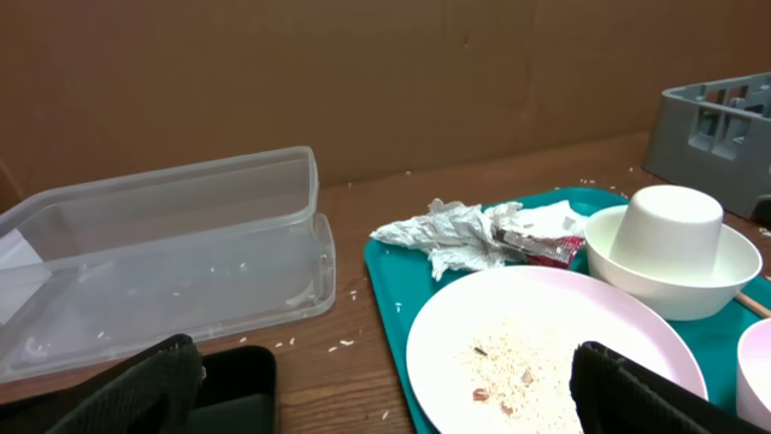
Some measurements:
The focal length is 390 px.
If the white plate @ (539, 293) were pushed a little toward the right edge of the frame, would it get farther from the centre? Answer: Yes.
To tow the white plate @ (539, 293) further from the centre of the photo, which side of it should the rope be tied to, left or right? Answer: Right.
